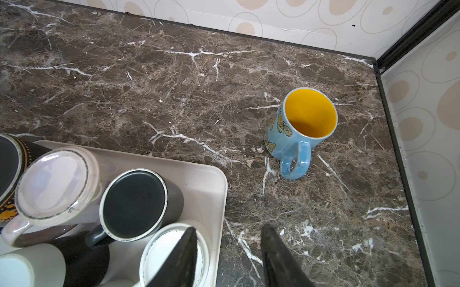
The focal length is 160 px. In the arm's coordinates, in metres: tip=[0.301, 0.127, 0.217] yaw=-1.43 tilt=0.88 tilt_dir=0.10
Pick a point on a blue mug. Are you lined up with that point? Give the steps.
Blue mug: at (306, 119)
Spot straight below the gripper: (222, 222)
Error right in the picture ≈ 0.150 m
Error up in the picture ≈ 0.162 m
Picture right, in the arm's axes = (cos(yaw), sin(yaw)) = (cos(-1.43), sin(-1.43)) = (0.140, -0.990)
Picture up, in the arm's axes = (-sin(yaw), cos(yaw)) = (0.990, 0.140)
Move = error right * picture right + error up * picture up = 0.150 * (0.140, -0.990) + 0.162 * (0.990, 0.140) = (0.181, -0.126) m
Goal = tip + move = (0.301, 0.127) + (0.181, -0.126) = (0.482, 0.001) m
Length of the move = sqrt(0.181^2 + (-0.126)^2) = 0.221 m
Lined up (within 0.02 m)? 0.221 >= 0.02, so no
